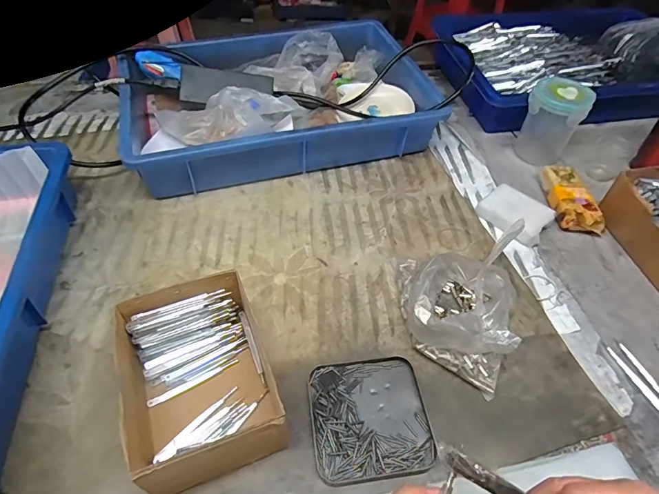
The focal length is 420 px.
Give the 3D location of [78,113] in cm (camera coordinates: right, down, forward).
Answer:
(-38.5, -20.5, 63.7)

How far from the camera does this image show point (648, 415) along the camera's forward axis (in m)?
0.381

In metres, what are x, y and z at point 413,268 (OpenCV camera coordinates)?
(0.096, 0.025, 0.471)

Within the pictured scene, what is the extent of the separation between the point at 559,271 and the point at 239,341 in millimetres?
377

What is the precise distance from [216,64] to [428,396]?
582 mm

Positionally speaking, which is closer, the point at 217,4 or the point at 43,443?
the point at 43,443

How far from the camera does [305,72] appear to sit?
0.620 m

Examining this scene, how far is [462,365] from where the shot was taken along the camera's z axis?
393mm

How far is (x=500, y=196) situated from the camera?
541 mm

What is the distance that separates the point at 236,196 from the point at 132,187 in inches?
5.42

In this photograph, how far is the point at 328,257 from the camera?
1.616 feet

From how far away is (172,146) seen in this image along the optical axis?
0.580 meters

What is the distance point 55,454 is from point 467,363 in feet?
1.193

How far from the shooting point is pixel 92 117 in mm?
632

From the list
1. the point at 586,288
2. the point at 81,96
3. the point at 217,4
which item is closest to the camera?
the point at 586,288

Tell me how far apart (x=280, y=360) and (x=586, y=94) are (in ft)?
1.736

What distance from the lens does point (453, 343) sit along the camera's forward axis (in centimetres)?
39.3

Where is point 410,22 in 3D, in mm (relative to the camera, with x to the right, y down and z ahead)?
(405, -1128, 2086)

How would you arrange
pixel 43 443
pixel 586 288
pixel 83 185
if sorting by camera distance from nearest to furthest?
pixel 43 443 → pixel 586 288 → pixel 83 185

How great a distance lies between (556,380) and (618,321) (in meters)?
0.115

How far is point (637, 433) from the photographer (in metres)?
0.368

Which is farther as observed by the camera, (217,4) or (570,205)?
(217,4)

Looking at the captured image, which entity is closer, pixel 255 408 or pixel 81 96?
pixel 255 408
